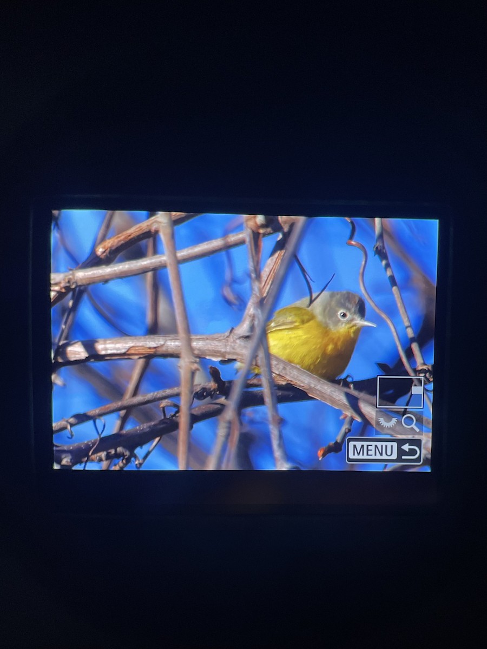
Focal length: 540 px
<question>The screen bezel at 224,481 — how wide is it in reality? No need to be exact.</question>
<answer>Approximately 7cm</answer>
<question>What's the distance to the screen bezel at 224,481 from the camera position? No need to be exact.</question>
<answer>Approximately 9cm</answer>
